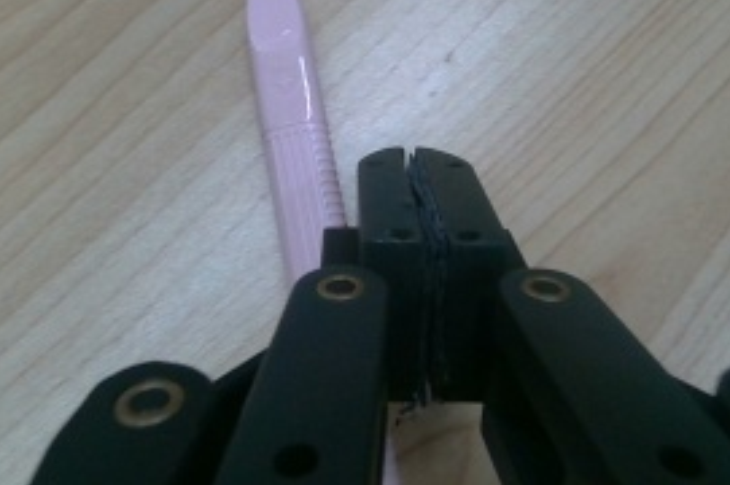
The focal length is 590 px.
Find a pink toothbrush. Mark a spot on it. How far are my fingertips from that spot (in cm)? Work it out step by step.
Where the fingertips would meet: at (424, 218), depth ~ 11.2 cm
Pink toothbrush: at (286, 106), depth ~ 11.9 cm
Forward = object depth - fingertip depth = 11.9 - 11.2 = 0.7 cm
Right of the fingertips ~ -2.7 cm
Down from the fingertips ~ -2.3 cm
Total distance = sqrt(forward**2 + right**2 + down**2) = sqrt(0.7**2 + (-2.7)**2 + (-2.3)**2) = 3.6 cm
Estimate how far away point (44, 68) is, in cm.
12.0
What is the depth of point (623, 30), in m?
0.133
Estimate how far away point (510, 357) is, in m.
0.070
